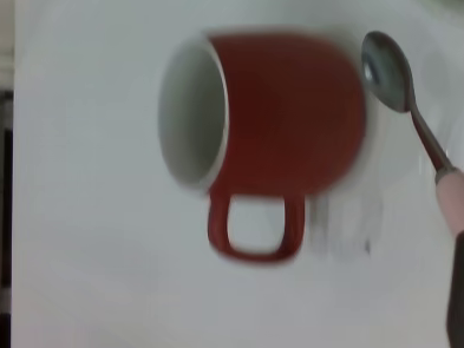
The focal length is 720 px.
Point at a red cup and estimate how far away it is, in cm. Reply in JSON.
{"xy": [262, 110], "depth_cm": 34.1}
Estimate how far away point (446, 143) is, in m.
0.34
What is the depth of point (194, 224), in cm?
54.0
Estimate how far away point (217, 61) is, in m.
0.34
